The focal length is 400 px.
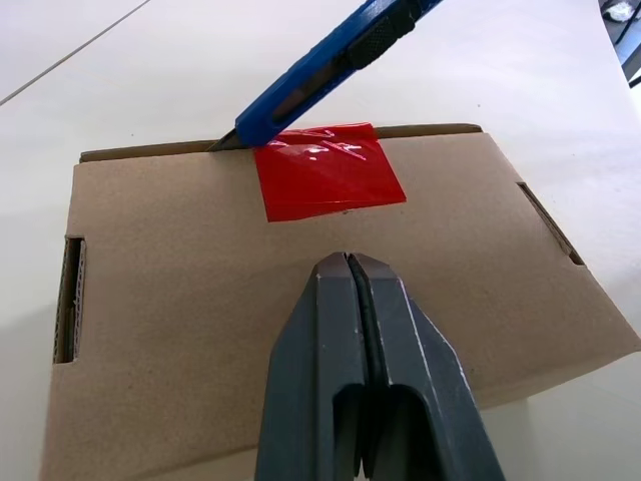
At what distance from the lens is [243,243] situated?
109mm

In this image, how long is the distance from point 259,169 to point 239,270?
0.039 m

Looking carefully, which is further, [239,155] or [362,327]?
[239,155]

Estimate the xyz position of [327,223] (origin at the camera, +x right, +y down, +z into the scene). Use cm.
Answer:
(0.2, -0.5, 11.9)

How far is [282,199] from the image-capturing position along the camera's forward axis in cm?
12.2

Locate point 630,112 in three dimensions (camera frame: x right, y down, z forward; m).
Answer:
(0.236, -0.098, 0.295)

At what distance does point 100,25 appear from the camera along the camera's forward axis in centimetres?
28.4

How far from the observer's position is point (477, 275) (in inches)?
4.51

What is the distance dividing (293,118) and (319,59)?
21 millimetres

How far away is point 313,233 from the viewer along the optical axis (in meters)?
0.116

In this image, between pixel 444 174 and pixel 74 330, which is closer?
pixel 74 330

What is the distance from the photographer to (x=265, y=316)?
96 millimetres

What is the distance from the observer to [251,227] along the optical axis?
0.369ft

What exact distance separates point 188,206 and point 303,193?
35 millimetres

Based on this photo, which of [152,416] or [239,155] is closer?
[152,416]

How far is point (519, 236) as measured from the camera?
0.415 feet

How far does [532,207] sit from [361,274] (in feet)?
0.286

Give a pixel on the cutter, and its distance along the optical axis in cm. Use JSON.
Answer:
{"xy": [315, 75], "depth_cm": 11.8}
